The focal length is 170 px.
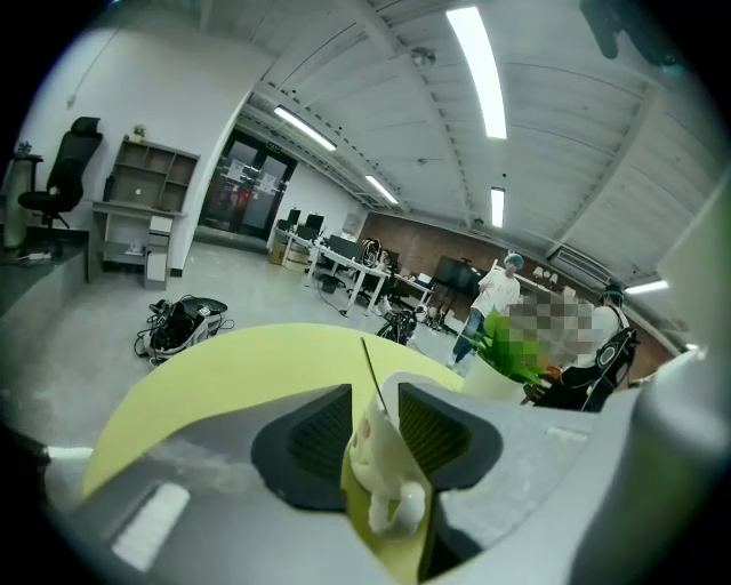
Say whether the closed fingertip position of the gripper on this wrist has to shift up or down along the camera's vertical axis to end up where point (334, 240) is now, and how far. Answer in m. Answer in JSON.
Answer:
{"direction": "up", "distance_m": 0.911}

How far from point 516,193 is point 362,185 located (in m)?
3.523

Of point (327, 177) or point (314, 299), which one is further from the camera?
point (327, 177)

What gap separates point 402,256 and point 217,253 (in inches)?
169.25

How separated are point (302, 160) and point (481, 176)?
4068mm

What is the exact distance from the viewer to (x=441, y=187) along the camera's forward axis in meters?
3.087

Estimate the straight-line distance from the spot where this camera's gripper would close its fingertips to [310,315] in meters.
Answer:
2.019

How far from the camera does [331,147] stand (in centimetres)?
231.7

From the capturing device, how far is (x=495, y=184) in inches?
83.58

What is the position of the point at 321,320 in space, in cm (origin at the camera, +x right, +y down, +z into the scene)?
(-55.7, 30.3, 200.3)

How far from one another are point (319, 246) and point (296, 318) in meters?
1.345

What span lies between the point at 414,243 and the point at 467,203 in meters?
1.804

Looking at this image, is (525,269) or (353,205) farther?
(353,205)

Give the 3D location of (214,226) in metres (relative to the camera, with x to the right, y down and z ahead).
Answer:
(-3.599, -1.601, 3.082)

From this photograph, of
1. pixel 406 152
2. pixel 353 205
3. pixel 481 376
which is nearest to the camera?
pixel 481 376

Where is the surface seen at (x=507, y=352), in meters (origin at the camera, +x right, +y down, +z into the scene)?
(0.238, 0.098, 0.240)

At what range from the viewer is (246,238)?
3.625m

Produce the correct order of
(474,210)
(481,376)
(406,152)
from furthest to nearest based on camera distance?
1. (474,210)
2. (406,152)
3. (481,376)

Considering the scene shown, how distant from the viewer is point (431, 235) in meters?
4.302

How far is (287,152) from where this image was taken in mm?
3298

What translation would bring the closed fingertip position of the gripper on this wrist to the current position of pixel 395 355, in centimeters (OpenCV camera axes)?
(6.0, 9.7, 30.0)

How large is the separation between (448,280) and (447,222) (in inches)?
62.06

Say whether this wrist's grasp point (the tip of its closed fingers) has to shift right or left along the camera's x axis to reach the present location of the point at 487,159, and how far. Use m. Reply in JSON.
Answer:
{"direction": "right", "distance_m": 1.621}

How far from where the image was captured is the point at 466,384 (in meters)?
0.284

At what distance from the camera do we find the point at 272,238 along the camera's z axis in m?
3.993

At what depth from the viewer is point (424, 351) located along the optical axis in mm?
2357

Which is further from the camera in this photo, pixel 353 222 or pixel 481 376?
pixel 353 222
